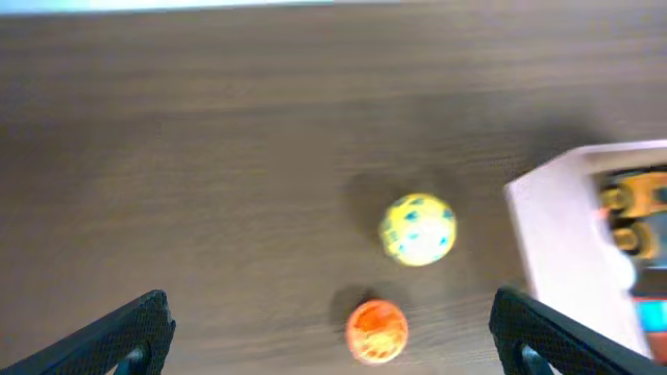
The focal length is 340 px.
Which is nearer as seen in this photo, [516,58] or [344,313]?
[344,313]

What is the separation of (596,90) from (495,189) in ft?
0.663

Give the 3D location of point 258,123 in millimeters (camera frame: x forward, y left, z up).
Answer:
(386, 88, 74)

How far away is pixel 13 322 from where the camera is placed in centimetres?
31.2

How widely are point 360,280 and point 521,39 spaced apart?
37.7 centimetres

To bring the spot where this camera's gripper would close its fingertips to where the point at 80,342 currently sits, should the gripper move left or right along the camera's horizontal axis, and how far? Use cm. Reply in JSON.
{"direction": "left", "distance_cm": 4.8}

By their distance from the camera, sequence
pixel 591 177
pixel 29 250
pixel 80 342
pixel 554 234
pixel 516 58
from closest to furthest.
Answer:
pixel 80 342
pixel 554 234
pixel 29 250
pixel 591 177
pixel 516 58

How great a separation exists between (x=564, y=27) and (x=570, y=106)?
122 millimetres

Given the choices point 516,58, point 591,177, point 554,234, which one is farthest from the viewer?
point 516,58

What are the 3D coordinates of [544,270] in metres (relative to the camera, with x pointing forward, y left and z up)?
(0.330, -0.205, -0.081)

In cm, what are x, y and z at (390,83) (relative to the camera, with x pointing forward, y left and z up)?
(41.0, -6.5, 12.7)

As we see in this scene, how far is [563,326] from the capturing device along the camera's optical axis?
0.069 metres

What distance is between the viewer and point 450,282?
34.4cm

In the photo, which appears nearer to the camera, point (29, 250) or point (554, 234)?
point (554, 234)

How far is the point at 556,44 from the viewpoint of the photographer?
1.448ft

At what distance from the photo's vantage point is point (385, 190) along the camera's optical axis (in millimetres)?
370

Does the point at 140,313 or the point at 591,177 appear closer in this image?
the point at 140,313

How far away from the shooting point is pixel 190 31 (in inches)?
16.43

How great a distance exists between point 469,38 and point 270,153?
29.8 cm

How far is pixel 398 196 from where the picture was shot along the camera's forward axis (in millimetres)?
369

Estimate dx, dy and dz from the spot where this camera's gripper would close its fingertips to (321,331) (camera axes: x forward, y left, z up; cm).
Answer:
(22.9, 1.3, -10.4)

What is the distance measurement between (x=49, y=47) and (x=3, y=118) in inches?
3.90

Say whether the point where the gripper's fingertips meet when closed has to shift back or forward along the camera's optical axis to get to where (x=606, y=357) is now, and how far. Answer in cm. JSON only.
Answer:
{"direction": "back", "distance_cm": 3.7}

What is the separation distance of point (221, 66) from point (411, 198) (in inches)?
10.84

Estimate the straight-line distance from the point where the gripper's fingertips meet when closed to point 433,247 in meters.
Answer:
0.219

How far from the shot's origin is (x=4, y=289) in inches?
12.62

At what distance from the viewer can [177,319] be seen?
0.321 meters
